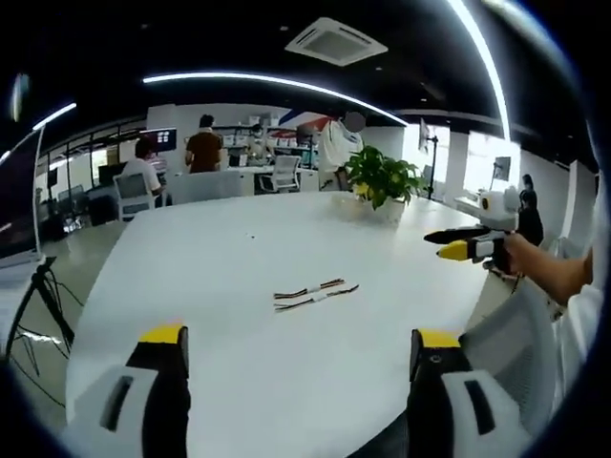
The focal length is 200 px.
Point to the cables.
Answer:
[319, 296]

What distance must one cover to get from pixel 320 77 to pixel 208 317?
4903 millimetres

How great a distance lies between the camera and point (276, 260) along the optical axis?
1.667 feet

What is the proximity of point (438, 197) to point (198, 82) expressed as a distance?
6950 mm

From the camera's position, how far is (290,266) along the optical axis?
1.583ft

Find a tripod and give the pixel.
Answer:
(43, 285)

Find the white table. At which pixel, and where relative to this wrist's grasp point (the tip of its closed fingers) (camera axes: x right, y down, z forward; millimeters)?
(221, 248), offset (-230, -22, 418)

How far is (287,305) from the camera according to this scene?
0.357 meters

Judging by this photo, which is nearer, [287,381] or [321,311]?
[287,381]

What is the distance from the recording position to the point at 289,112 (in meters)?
5.350

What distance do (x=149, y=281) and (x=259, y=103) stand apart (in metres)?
6.035

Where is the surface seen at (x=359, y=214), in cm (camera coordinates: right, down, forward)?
(25.7, -11.0, 88.5)

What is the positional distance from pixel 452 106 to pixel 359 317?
5830 millimetres

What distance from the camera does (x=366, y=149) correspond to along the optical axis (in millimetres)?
862

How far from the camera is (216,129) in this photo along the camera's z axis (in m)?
4.552

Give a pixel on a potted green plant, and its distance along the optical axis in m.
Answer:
[382,177], 0.759 m

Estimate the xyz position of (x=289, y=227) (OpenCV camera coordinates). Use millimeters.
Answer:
(-46, -39, 727)

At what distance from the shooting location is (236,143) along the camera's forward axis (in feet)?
16.258

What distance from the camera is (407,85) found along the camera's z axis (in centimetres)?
312.1

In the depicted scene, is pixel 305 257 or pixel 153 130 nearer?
pixel 305 257

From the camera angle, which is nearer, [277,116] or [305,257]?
[305,257]
